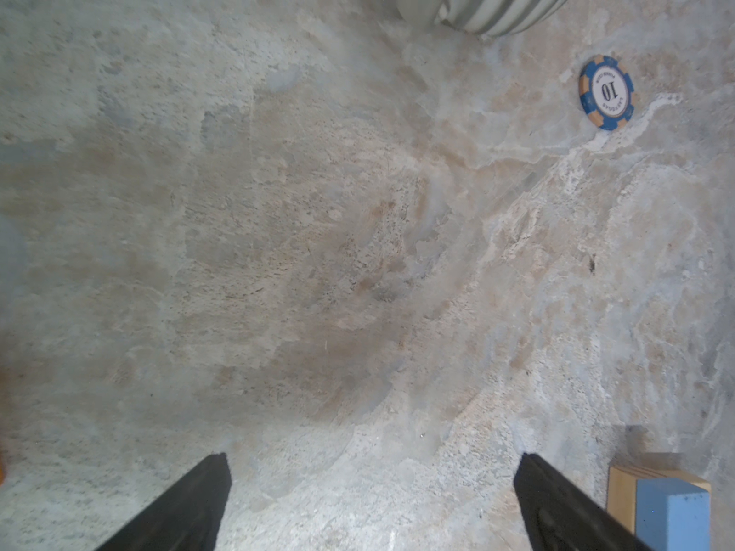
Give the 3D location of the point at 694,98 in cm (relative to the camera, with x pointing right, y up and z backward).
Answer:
(21.9, 11.0, -20.9)

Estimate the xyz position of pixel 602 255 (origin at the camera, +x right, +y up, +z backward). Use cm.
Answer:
(13.6, 1.0, -17.6)

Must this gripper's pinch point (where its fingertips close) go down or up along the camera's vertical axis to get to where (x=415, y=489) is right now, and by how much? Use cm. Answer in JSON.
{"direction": "down", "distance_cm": 3.6}

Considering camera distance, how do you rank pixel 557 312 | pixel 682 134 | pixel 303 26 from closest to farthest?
pixel 303 26
pixel 557 312
pixel 682 134

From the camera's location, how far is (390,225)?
14.5 cm

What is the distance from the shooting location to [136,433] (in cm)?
11.2

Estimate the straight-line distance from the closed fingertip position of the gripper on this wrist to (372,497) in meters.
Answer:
0.053

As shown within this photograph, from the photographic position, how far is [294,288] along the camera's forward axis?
0.430ft

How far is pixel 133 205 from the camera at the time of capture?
11.9 cm

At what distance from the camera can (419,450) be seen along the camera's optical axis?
13.8 cm

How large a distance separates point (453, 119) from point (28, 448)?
0.210m

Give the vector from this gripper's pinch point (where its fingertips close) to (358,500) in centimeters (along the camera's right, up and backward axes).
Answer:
(-0.5, -3.5, -3.8)

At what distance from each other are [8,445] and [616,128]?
0.315 metres

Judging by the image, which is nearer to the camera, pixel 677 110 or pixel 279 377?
pixel 279 377

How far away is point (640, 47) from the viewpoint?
0.199m

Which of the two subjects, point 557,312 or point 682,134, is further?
point 682,134

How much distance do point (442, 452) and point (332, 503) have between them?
5.4cm

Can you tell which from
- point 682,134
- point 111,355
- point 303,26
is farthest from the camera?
point 682,134

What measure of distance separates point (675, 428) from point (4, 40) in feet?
1.185

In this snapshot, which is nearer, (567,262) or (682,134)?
(567,262)

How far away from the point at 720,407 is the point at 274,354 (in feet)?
0.923

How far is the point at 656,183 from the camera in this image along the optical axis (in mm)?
193

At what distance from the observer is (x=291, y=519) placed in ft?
0.400

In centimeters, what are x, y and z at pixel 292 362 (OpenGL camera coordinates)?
(-3.1, -3.5, -12.8)

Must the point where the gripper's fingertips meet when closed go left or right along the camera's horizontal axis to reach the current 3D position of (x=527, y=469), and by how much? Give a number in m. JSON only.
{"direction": "right", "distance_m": 0.045}

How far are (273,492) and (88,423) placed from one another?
7.1 cm

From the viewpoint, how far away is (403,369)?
140 mm
